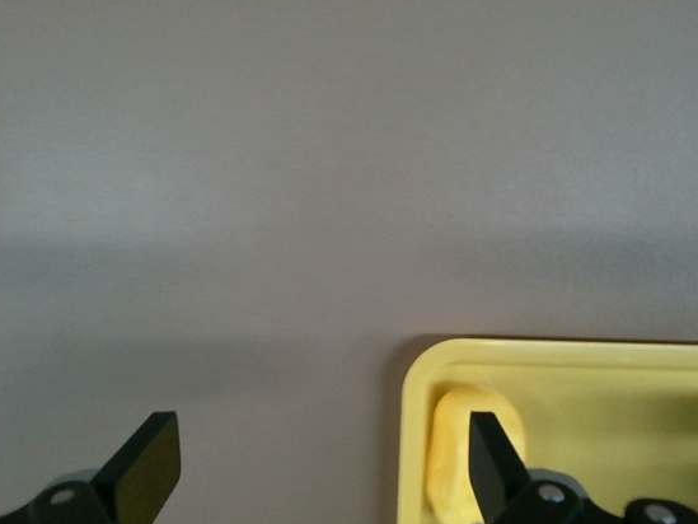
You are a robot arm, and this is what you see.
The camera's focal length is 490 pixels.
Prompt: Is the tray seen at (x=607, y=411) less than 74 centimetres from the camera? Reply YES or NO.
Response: YES

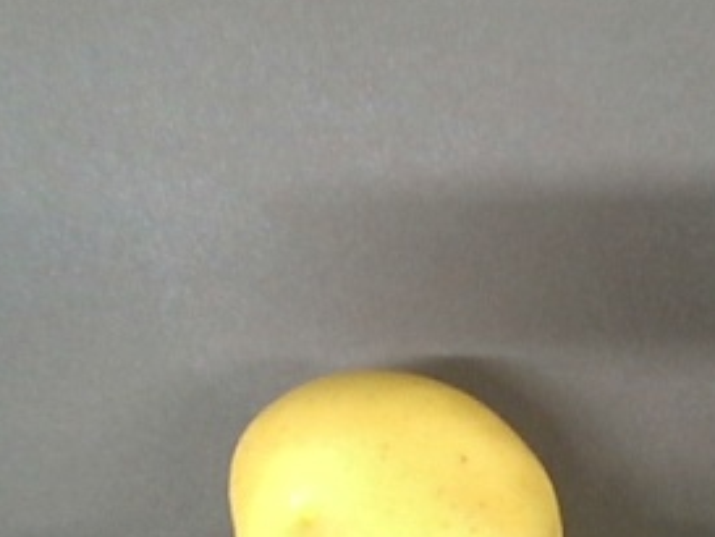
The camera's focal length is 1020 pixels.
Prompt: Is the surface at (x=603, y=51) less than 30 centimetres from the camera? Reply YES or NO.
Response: YES

